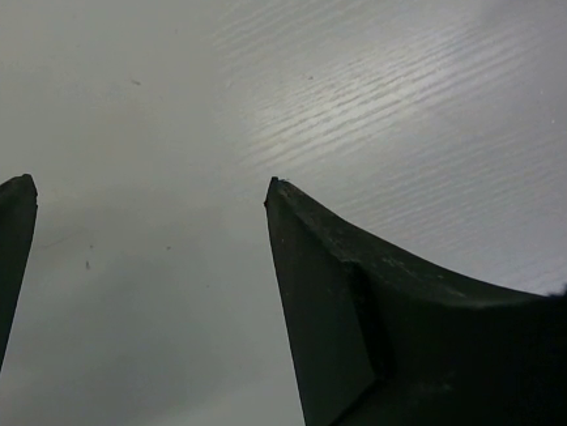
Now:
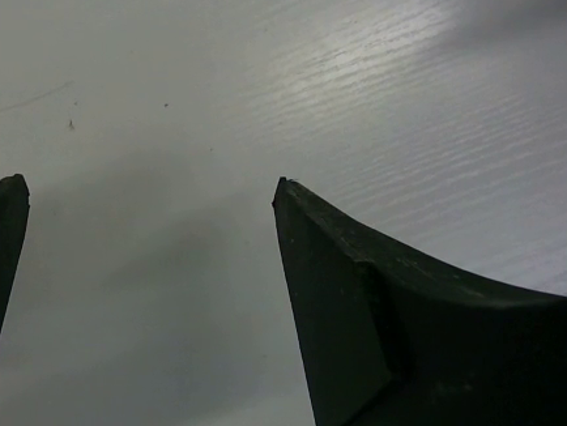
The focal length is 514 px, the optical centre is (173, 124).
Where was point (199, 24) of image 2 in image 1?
[195, 179]
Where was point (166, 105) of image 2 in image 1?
[169, 249]
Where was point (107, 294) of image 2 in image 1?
[121, 416]
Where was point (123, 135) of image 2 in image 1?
[133, 275]
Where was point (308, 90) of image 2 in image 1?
hidden
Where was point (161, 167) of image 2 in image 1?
[165, 303]
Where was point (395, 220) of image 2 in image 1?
hidden
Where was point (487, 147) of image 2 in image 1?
hidden
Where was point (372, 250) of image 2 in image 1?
on the gripper
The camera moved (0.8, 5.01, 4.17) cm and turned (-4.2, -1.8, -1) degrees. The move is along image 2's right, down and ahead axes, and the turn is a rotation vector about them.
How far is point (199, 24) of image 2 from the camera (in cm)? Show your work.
Same point in image 1: (195, 179)
Lens distortion: small
Corrected for the turn = (195, 179) rotated by (4.2, 1.8, 1) degrees = (210, 142)
Parallax in y = 142 − 24 = 118 px
Pixels from centre = 142 − 124 = 18 px
Depth = (focal length × move down − pixels from centre × move ahead) ÷ parallax = (514 × 5.01 − 18 × 4.17) ÷ 118 = (2575.14 − 75.06) ÷ 118 = 2500.08 ÷ 118 = 21.2 cm
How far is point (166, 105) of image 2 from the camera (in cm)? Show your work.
Same point in image 1: (169, 249)
Lens distortion: small
Corrected for the turn = (169, 249) rotated by (4.2, 1.8, 1) degrees = (183, 210)
Parallax in y = 210 − 105 = 105 px
Pixels from centre = 210 − 124 = 86 px
Depth = (focal length × move down − pixels from centre × move ahead) ÷ parallax = (514 × 5.01 − 86 × 4.17) ÷ 105 = (2575.14 − 358.62) ÷ 105 = 2216.52 ÷ 105 = 21.1 cm
